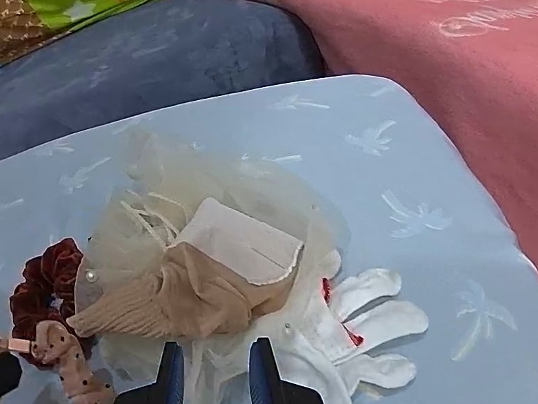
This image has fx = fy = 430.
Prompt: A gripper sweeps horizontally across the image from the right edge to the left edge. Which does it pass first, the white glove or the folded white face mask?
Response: the white glove

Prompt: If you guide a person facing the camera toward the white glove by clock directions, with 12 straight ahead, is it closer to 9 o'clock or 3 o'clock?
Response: 9 o'clock

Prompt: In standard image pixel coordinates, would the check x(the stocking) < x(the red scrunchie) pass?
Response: no

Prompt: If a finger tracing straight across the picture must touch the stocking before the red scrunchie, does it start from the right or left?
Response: right

